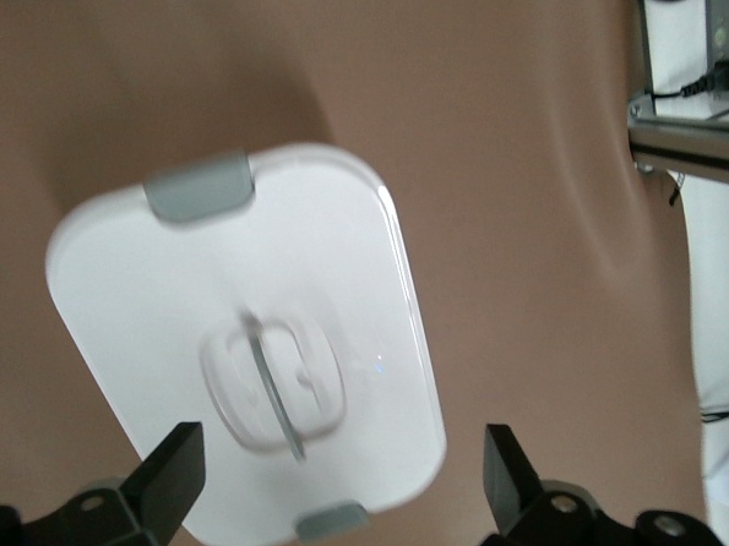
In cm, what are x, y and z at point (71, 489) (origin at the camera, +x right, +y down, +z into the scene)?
(-33.0, 24.4, 53.9)

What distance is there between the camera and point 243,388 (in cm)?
35.8

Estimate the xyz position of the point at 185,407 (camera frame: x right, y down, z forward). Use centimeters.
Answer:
(-13.3, 10.0, 35.5)

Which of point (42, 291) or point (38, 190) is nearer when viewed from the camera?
point (38, 190)

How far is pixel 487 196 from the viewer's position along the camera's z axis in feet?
1.636

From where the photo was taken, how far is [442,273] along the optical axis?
522 mm

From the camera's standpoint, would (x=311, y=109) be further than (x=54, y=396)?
No

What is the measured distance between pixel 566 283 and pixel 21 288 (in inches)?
22.58

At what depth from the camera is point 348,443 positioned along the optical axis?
15.41 inches

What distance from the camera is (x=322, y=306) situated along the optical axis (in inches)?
13.64

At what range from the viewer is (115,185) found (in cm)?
43.3

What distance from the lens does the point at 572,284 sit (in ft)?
1.830

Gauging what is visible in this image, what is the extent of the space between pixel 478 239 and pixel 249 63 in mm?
287

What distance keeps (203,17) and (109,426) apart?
425 mm

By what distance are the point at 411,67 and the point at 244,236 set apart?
0.241m

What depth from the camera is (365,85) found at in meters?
0.439

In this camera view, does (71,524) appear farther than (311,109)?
No
